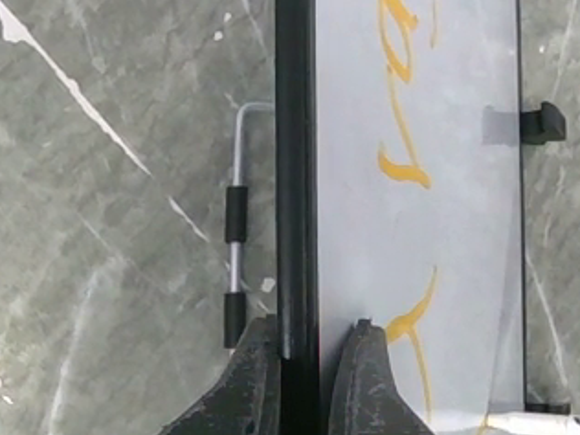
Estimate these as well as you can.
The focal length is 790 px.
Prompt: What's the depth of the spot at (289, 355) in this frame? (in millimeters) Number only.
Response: 117

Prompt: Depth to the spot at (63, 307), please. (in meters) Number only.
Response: 0.358

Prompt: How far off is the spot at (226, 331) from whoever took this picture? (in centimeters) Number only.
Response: 37.5

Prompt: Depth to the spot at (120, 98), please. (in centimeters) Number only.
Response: 37.3

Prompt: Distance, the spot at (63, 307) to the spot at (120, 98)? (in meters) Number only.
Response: 0.098

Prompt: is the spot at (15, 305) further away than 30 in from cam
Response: no

